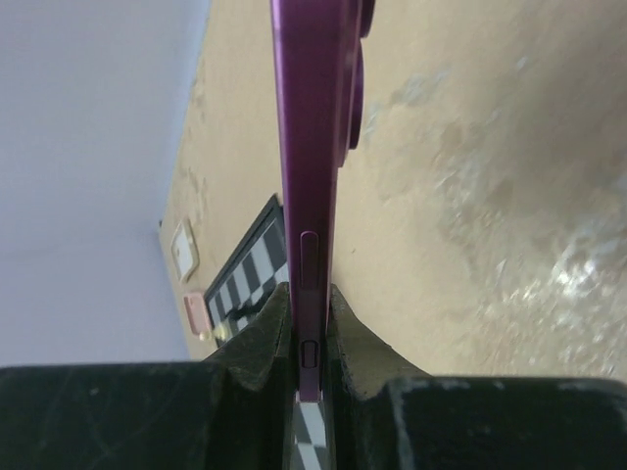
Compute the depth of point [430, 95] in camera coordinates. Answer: 0.205 metres
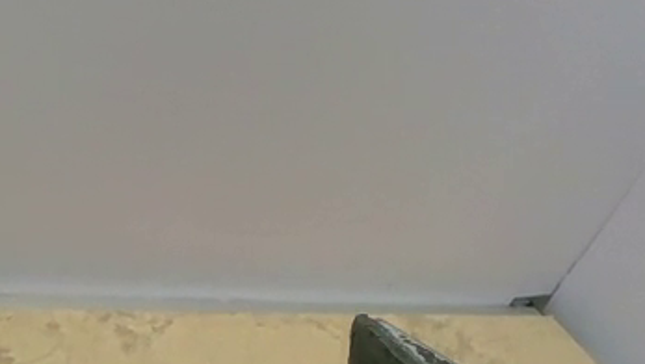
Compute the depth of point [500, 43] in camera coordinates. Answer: 0.823 metres
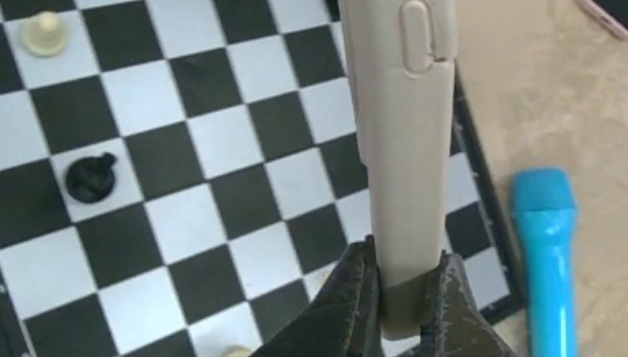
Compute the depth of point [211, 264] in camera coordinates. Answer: 0.411 metres
